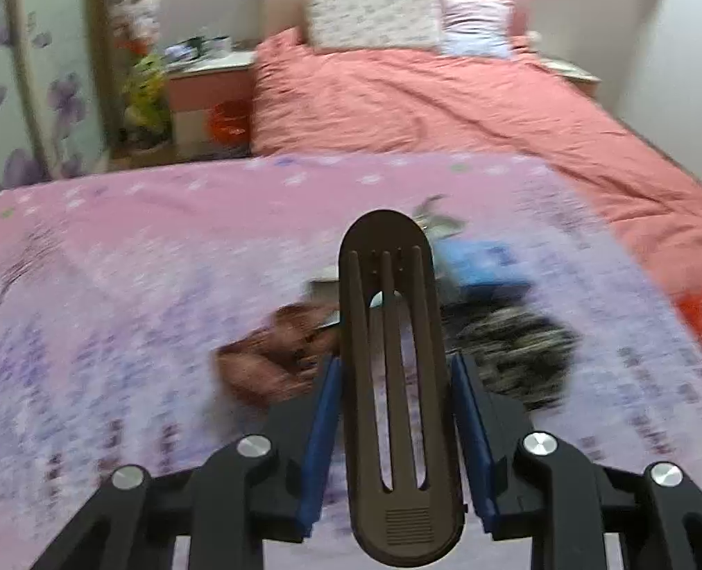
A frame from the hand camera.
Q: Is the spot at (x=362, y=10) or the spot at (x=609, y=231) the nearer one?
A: spot at (x=609, y=231)
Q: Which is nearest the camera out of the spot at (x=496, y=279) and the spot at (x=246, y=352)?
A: spot at (x=246, y=352)
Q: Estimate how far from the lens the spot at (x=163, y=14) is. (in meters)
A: 1.67
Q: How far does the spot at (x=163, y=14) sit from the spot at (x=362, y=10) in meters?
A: 1.01
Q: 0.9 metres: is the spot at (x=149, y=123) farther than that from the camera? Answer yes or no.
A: Yes
